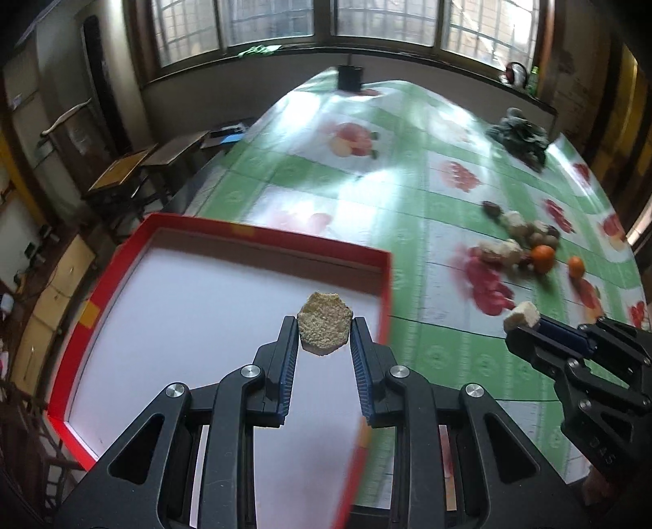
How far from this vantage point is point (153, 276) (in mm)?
214

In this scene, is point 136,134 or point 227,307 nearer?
point 227,307

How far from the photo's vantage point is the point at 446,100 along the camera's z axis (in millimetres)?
494

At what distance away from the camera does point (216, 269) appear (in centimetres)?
22.1

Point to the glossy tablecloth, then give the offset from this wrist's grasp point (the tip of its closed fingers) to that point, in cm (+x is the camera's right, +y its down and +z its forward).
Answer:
[366, 162], offset (6.5, -18.6, 21.0)

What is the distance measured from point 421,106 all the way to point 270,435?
61.6cm

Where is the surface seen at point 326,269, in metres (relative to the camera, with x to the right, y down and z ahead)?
(0.003, 0.003, 0.224)

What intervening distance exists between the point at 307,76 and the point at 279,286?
1.362m

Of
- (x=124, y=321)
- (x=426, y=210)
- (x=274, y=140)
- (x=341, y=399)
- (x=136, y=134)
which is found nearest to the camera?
(x=341, y=399)

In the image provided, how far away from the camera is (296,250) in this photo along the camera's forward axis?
0.228m

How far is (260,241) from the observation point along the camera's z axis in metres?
0.230

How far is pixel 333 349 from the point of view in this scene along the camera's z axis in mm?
110

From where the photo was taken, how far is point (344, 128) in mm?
363

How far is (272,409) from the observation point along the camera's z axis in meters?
0.068

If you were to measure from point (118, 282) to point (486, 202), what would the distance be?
1.496 ft

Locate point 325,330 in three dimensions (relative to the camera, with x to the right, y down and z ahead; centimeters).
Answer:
(0.1, 2.9, 11.3)

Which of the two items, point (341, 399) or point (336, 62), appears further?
point (336, 62)

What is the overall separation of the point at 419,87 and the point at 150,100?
180.7cm

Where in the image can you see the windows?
[338,24]
